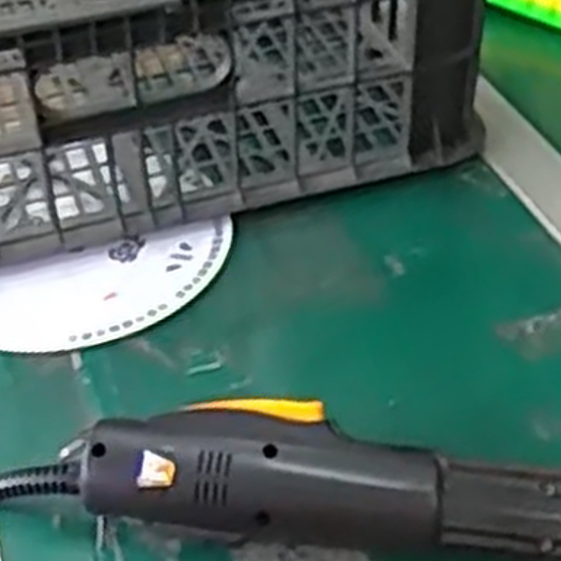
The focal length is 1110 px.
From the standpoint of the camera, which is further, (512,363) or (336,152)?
(336,152)

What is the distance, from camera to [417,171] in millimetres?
619

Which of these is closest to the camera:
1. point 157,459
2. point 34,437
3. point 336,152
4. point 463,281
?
point 157,459

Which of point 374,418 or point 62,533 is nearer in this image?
point 62,533

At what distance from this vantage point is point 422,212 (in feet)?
1.94

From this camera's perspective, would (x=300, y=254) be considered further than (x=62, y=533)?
Yes

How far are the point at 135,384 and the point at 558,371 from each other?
0.629 ft

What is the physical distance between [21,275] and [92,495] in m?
0.17

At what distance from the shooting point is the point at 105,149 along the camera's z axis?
63.1 centimetres

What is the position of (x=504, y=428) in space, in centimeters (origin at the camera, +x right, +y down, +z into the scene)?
(9.6, 6.3, 48.2)

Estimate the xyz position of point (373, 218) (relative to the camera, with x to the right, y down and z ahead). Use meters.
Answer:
(0.049, -0.033, 0.589)

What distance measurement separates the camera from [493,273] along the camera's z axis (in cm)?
55.4

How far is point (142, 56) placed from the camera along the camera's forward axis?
2.348 feet

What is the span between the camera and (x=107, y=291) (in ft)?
1.82

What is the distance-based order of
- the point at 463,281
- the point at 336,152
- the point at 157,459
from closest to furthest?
1. the point at 157,459
2. the point at 463,281
3. the point at 336,152

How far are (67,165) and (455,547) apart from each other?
0.32m

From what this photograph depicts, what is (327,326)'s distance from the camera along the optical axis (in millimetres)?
535

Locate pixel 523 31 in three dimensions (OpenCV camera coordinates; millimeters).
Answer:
(171, -175, 777)

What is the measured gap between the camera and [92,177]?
618 mm

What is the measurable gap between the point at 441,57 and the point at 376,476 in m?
0.26

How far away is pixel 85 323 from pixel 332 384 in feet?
0.41

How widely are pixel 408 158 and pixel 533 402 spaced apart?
0.595 ft

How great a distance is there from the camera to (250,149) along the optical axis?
0.63 meters
